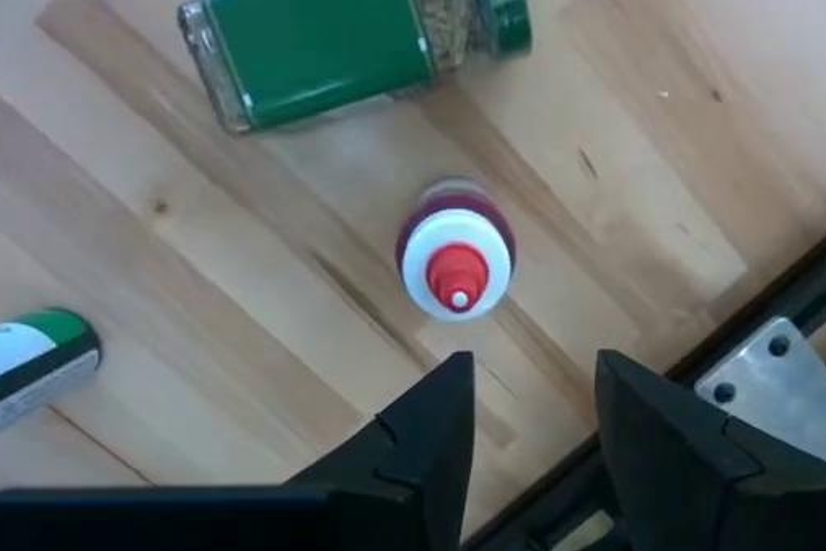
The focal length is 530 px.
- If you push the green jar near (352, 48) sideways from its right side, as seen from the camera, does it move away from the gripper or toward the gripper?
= away from the gripper
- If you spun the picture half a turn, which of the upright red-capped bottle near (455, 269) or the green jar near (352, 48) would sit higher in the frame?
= the upright red-capped bottle
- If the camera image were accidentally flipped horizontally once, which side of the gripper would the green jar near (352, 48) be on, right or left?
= right
